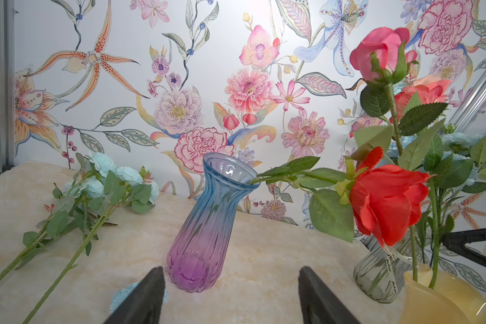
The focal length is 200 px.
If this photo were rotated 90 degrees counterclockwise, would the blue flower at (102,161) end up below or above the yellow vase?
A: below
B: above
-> A
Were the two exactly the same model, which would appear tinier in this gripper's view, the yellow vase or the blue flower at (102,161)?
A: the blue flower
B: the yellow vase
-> A
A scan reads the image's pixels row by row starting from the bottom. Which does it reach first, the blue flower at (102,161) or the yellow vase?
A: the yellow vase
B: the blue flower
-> A
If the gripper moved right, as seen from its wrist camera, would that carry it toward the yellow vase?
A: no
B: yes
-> B
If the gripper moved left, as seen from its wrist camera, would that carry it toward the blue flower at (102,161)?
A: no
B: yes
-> B
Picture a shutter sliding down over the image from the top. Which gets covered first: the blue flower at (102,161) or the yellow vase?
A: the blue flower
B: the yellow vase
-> A
